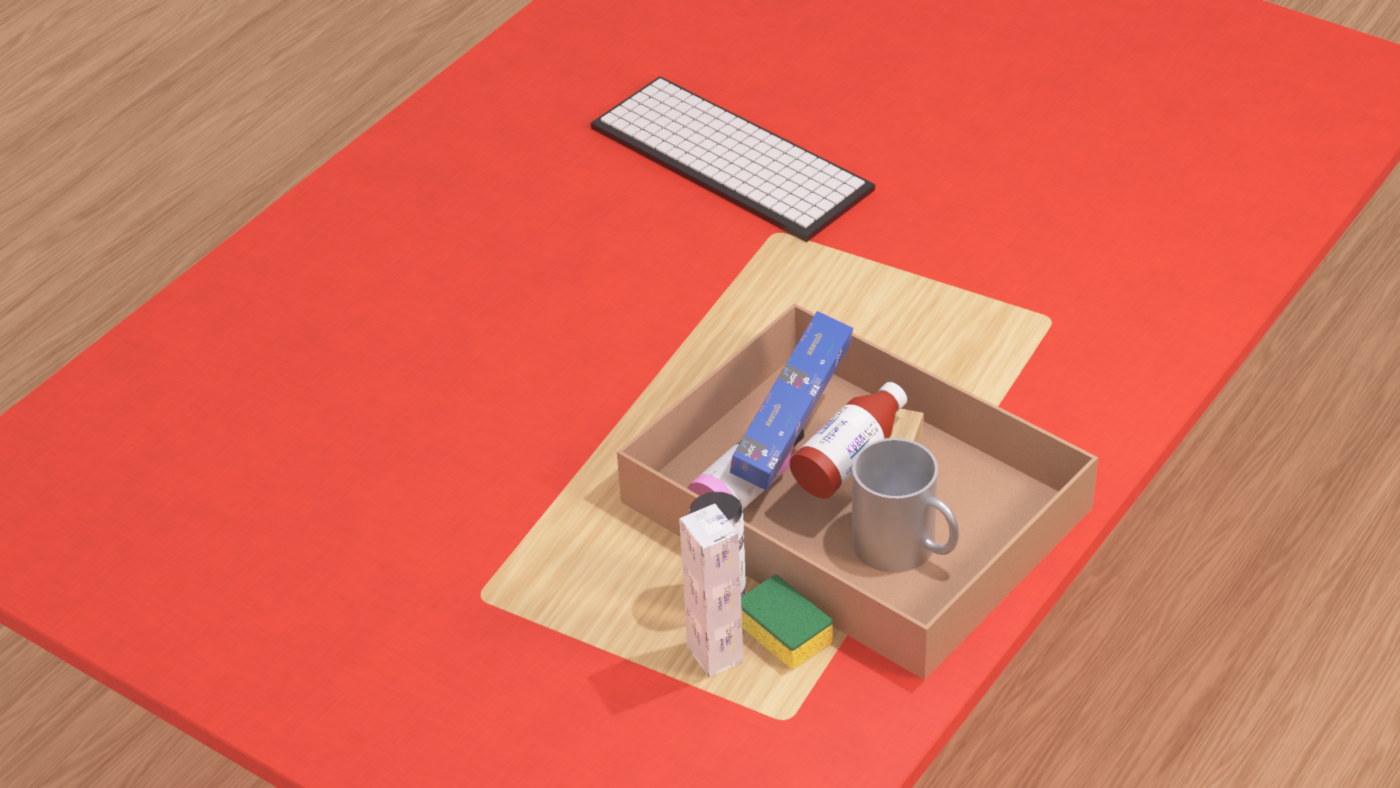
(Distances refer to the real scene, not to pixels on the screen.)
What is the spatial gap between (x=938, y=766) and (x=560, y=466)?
0.86 m

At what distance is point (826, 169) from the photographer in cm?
295.2

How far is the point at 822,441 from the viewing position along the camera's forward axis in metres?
2.48

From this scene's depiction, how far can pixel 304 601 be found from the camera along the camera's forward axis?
2.48 meters

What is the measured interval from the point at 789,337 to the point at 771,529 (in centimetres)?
26.8

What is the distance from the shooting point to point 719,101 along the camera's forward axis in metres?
3.09

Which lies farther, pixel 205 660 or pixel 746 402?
pixel 746 402

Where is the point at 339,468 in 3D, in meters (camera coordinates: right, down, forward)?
(-0.393, 0.081, 2.625)

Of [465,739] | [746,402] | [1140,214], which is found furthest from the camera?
[1140,214]

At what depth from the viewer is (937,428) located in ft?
8.63

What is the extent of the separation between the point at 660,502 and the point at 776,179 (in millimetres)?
582

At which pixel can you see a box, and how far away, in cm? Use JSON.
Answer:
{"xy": [791, 400], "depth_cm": 251.4}

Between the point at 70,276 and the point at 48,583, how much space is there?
1596mm

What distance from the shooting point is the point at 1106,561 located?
3.46 metres

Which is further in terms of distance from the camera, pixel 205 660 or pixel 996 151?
pixel 996 151

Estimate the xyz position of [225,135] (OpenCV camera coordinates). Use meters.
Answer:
(-0.846, -0.461, 4.290)

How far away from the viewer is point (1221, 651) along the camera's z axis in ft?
10.92

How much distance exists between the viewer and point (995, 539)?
98.69 inches
